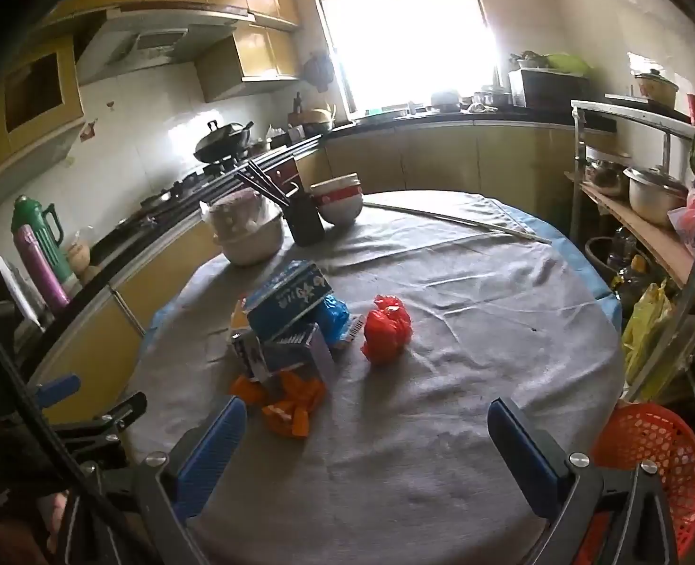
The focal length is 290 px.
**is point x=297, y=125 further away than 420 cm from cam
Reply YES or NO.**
NO.

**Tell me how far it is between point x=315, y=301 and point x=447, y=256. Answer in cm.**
Roughly 27.5 cm.

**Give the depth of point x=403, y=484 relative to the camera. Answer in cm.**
Roughly 20.0 cm.

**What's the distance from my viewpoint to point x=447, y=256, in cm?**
Roughly 47.0 cm.

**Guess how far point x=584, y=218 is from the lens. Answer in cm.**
Roughly 87.2 cm.

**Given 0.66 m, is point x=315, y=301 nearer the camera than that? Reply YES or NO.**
YES.

